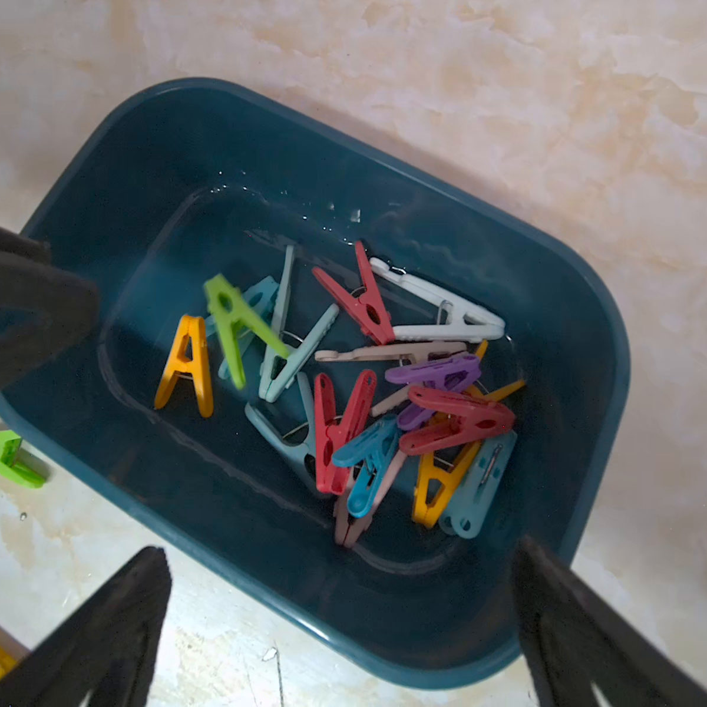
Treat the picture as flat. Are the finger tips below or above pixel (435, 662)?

above

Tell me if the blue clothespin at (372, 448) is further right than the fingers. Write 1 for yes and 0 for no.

1

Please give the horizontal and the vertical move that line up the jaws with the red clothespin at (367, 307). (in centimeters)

right 1.2, up 0.8

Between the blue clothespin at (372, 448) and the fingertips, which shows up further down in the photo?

the fingertips

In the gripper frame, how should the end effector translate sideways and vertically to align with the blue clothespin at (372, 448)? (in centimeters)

right 1.3, down 3.6

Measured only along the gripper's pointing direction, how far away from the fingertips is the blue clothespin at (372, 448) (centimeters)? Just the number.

8.4

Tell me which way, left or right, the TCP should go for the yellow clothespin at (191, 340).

left

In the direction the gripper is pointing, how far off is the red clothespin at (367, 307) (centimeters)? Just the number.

13.8

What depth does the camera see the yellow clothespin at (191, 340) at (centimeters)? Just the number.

20.8

